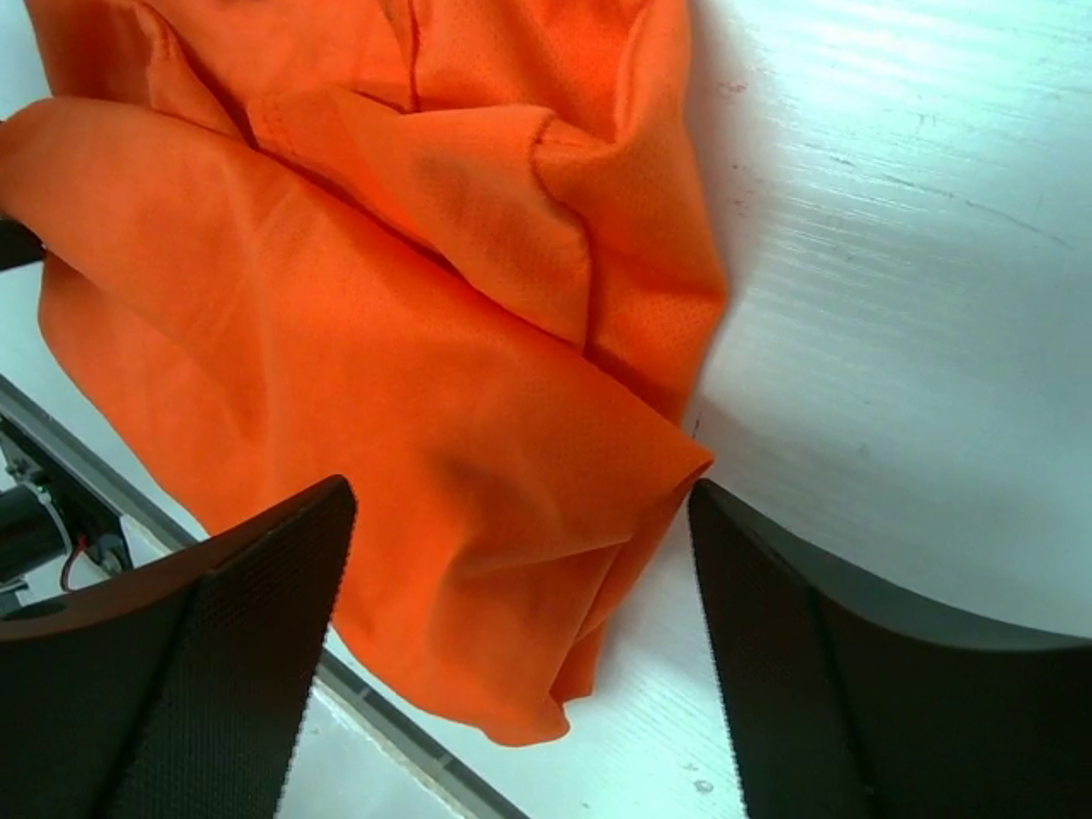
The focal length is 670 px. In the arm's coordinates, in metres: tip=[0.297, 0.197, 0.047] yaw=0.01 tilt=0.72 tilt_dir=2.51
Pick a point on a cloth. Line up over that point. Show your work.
Cloth: at (384, 243)
Spot straight below the gripper: (538, 479)
Error right in the image ≈ -0.053 m
Error up in the image ≈ 0.046 m
Image right, in the arm's axes = (cos(yaw), sin(yaw)) = (cos(0.01), sin(0.01)) = (1.000, 0.010)
Image up, in the arm's axes = (-sin(yaw), cos(yaw)) = (-0.010, 1.000)
Move = error right × image right + error up × image up = -0.053 × (1.000, 0.010) + 0.046 × (-0.010, 1.000) = (-0.053, 0.045) m
Target = tip + move = (0.297, 0.197) + (-0.053, 0.045) = (0.244, 0.242) m
Distance to move = √((-0.053)² + 0.045²) = 0.070 m
Already lined up (within 0.02 m)? 0.070 ≥ 0.02, so no
